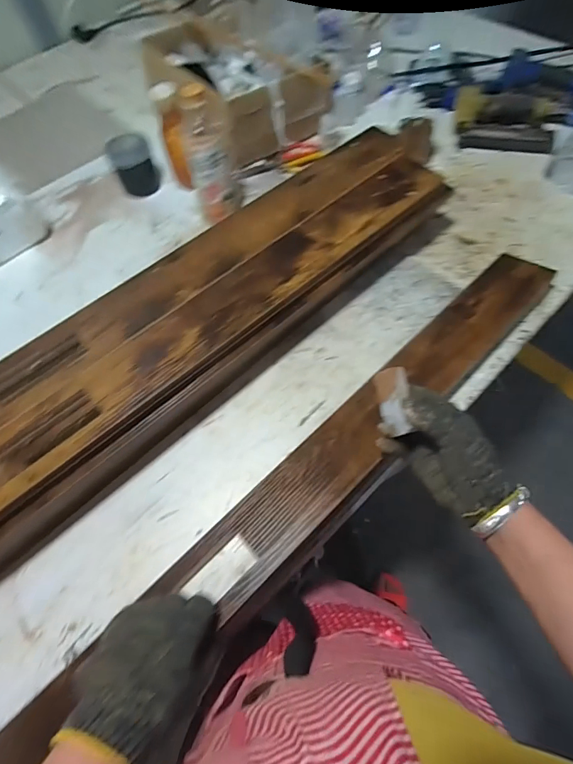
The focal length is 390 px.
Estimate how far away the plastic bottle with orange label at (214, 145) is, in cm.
63.2
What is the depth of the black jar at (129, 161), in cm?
74.1
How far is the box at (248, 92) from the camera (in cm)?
81.1
